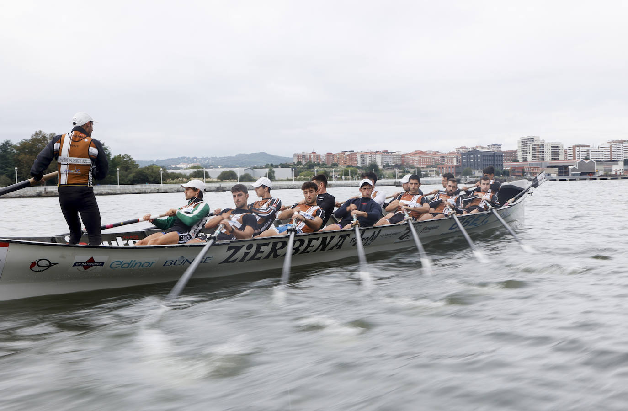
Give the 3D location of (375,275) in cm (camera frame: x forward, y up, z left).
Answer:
(851, -126, -110)

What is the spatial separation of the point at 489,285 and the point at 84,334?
5.83m

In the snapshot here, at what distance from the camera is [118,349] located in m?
4.93

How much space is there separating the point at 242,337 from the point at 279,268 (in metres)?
3.19

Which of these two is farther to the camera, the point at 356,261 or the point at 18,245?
the point at 356,261

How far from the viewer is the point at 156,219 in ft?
25.1

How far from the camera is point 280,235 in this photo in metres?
8.02

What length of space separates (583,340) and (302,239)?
15.1 ft

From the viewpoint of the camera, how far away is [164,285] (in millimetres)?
7281

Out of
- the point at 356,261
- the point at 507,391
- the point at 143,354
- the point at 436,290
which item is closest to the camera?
the point at 507,391

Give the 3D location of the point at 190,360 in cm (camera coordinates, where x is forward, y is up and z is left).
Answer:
(462, -152, 120)

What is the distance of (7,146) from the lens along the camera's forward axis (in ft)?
259

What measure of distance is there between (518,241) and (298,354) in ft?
26.7

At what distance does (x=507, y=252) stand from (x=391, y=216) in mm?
2697

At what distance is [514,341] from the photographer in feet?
16.1

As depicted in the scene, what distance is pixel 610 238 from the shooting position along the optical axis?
40.1 feet

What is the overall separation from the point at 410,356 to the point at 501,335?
119 centimetres

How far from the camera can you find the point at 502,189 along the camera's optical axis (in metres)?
18.2

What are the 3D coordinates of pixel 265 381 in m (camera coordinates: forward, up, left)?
(4.15, -1.54, 0.42)

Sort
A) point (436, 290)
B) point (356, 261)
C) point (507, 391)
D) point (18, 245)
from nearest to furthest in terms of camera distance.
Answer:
point (507, 391) < point (18, 245) < point (436, 290) < point (356, 261)

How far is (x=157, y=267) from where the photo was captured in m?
7.02

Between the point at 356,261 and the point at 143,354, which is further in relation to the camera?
the point at 356,261

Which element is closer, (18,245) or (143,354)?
(143,354)
